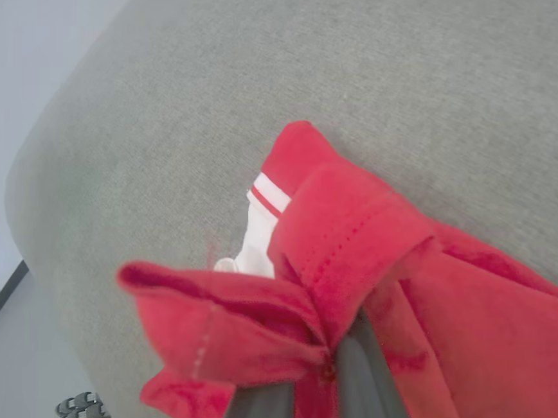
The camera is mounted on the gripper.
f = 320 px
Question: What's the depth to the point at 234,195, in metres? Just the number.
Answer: 0.226

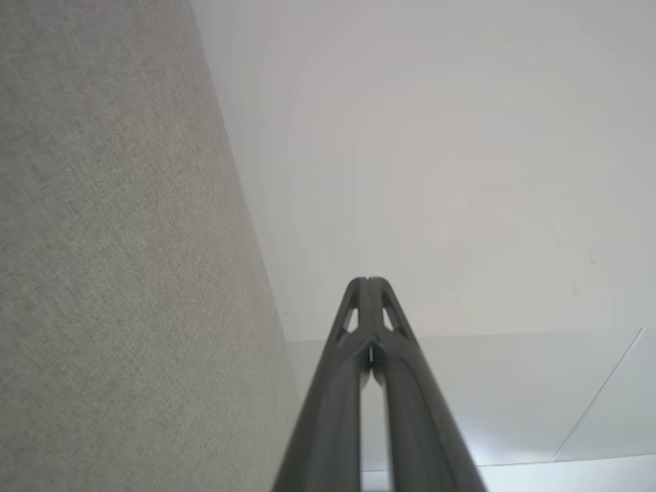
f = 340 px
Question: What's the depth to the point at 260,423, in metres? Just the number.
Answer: 0.388

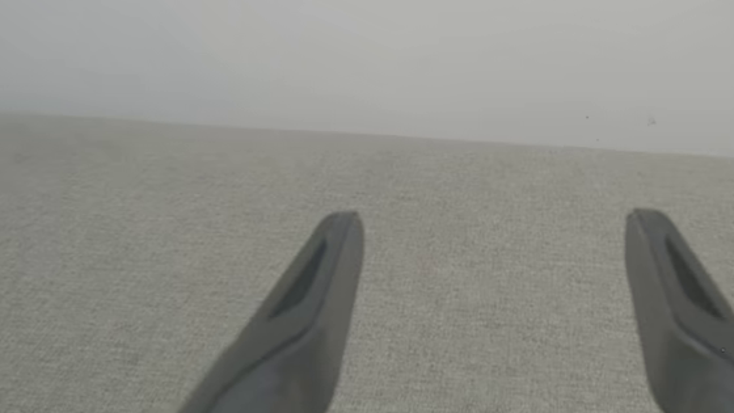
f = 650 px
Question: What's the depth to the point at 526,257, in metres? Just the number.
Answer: 0.320

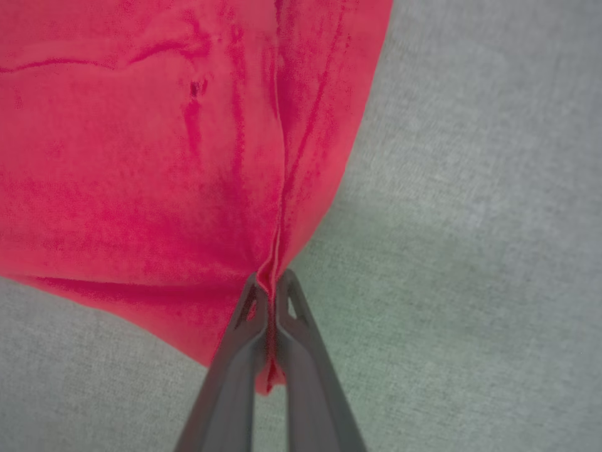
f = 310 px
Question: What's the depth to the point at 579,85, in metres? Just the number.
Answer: 0.130

